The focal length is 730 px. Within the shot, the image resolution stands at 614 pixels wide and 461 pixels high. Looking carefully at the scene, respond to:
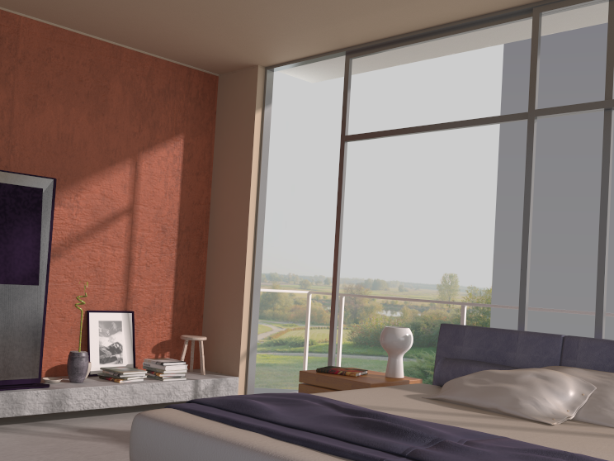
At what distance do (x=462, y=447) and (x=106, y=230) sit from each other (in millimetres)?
4401

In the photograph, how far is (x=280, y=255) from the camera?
2374cm

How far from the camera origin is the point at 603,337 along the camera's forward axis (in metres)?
4.58

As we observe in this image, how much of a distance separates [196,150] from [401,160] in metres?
17.9

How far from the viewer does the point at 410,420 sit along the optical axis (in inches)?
126

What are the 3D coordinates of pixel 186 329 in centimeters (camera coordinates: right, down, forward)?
(-115, 94, 694)

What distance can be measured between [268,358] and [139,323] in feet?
56.6

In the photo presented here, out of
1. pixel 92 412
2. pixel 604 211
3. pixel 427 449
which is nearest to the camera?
pixel 427 449

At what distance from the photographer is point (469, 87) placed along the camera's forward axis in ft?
81.5

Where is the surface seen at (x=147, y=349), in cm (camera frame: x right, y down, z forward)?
(-146, 109, 661)

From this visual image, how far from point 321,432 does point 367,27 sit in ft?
12.2

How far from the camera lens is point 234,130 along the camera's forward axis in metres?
7.00

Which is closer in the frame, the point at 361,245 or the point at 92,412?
the point at 92,412

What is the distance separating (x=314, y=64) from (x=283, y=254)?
17.2m

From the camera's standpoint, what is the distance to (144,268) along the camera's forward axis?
6593 millimetres

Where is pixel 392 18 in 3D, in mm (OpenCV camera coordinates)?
(631, -1567, 5488)

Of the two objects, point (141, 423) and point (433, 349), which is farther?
point (433, 349)

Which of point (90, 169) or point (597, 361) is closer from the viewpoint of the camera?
point (597, 361)

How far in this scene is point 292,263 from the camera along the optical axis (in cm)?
2377

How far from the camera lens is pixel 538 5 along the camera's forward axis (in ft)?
16.5

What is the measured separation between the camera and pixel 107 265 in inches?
249

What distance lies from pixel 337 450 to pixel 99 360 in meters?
4.05

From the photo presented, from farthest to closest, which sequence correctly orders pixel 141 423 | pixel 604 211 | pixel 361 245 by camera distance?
pixel 361 245 > pixel 604 211 > pixel 141 423
